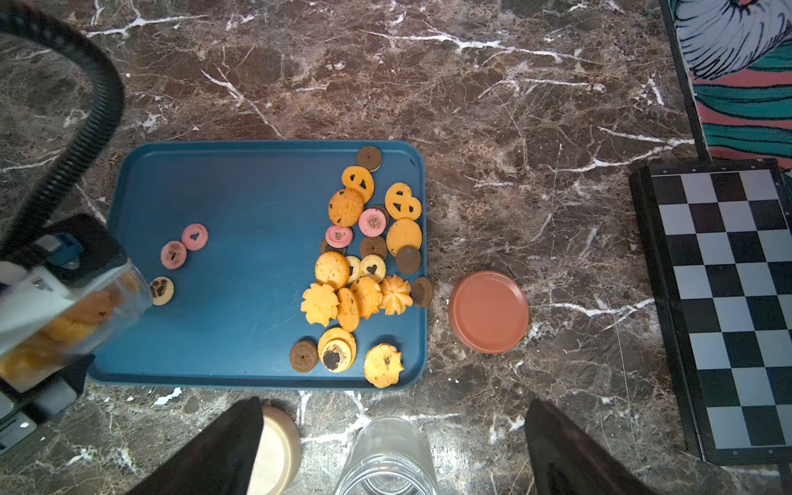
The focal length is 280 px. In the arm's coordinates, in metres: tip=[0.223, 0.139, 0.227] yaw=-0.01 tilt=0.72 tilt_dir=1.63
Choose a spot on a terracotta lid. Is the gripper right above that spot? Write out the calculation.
Terracotta lid: at (489, 312)
Spot straight below the gripper: (405, 357)
Error right in the image ≈ 0.090 m
Error up in the image ≈ 0.045 m
Image right, in the arm's axes = (cos(yaw), sin(yaw)) = (cos(-0.01), sin(-0.01)) = (1.000, -0.010)
Image up, in the arm's axes = (-sin(yaw), cos(yaw)) = (0.010, 1.000)
Move = error right · image right + error up · image up = 0.090 · (1.000, -0.010) + 0.045 · (0.010, 1.000) = (0.090, 0.044) m
Goal = tip + move = (0.223, 0.139) + (0.090, 0.044) = (0.313, 0.183) m
Distance to move = √(0.090² + 0.044²) = 0.100 m
Lined up (within 0.02 m)? 0.100 ≥ 0.02, so no
